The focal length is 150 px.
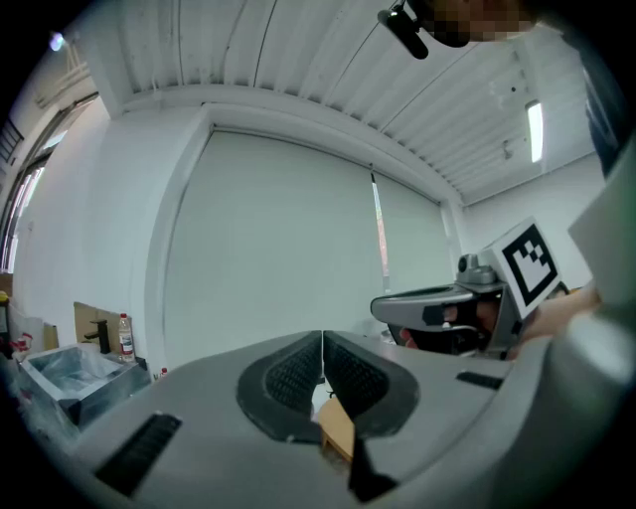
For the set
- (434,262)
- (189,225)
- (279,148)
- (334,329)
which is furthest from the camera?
(434,262)

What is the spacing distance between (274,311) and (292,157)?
134.2 centimetres

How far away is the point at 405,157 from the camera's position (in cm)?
167.3

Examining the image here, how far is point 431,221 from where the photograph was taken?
207.4cm

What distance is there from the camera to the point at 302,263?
43.30 inches

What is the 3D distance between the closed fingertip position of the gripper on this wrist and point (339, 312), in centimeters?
112.5

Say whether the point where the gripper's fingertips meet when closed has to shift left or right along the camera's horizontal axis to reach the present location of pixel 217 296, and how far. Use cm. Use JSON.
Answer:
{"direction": "left", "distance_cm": 65.0}

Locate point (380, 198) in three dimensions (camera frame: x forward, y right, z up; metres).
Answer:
(1.633, 0.714, 0.652)

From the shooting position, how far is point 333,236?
1.261m

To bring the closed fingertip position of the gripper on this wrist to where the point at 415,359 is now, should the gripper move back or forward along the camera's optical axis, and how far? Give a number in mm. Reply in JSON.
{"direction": "back", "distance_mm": 54}

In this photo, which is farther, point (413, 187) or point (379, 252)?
point (413, 187)

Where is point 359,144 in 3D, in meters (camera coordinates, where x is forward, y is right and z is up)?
(1.404, 0.437, 1.200)

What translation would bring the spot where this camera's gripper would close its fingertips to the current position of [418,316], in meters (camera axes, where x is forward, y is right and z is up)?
(0.012, 0.087, -0.007)

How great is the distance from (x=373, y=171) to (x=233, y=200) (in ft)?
5.377

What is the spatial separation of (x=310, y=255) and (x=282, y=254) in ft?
0.701

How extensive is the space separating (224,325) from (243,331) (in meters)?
0.131

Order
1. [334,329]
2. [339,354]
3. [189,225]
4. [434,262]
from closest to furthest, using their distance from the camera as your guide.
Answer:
[339,354]
[189,225]
[334,329]
[434,262]

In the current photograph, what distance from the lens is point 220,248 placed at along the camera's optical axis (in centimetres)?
88.2

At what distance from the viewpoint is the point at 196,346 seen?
67.8 cm

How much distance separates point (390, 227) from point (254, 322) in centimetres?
160.9

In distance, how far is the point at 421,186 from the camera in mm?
1996

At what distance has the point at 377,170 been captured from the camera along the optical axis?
67.20 inches

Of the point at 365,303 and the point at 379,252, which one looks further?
the point at 379,252

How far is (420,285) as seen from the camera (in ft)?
5.411

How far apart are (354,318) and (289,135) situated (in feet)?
6.048

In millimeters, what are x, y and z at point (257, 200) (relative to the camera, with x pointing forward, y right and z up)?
(1054, -468, 405)

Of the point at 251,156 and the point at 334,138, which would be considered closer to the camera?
the point at 251,156
